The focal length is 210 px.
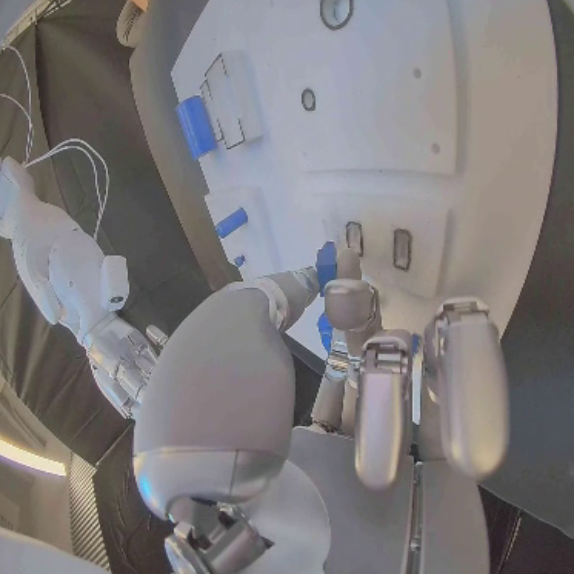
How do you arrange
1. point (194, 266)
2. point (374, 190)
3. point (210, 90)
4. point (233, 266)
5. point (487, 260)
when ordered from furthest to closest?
point (194, 266) > point (233, 266) > point (210, 90) > point (374, 190) > point (487, 260)

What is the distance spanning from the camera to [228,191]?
26.2cm

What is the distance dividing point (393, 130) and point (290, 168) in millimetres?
97

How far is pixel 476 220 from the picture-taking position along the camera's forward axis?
81mm

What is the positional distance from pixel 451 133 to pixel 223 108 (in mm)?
188

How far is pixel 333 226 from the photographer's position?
0.161 meters

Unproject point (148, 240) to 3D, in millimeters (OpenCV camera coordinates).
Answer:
(-731, -207, 965)

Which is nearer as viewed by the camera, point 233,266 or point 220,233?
point 220,233

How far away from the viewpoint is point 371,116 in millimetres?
96

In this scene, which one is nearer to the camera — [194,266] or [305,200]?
[305,200]

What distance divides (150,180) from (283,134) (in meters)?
1.013

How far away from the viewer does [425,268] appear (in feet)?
0.369

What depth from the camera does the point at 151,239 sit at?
97.4 cm

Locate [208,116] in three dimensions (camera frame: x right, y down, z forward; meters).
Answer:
(-0.096, -0.165, 0.214)

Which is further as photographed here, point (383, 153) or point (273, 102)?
point (273, 102)

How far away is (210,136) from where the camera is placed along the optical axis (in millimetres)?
225

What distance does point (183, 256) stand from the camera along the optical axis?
113.1cm

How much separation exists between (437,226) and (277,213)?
154mm

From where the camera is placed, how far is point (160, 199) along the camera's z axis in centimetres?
92.8

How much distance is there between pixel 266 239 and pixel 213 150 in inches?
4.54

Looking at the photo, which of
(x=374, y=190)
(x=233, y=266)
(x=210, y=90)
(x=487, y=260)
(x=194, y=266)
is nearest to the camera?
(x=487, y=260)

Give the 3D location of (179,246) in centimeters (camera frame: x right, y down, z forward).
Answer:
(-60.9, -18.9, 109.3)

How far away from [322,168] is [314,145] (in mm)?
14
